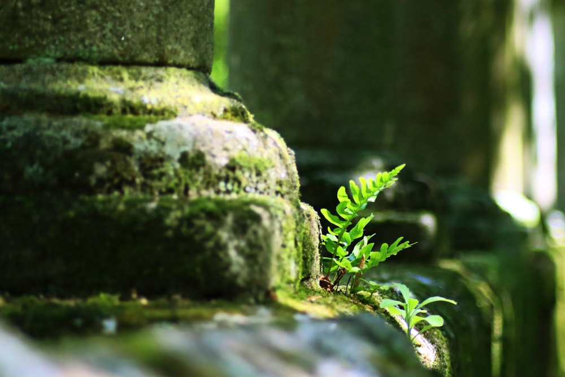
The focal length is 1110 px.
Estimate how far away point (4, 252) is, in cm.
83.8
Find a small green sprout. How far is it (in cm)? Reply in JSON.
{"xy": [348, 238], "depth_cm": 98.2}
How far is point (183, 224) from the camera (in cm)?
83.7
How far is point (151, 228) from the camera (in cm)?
83.5
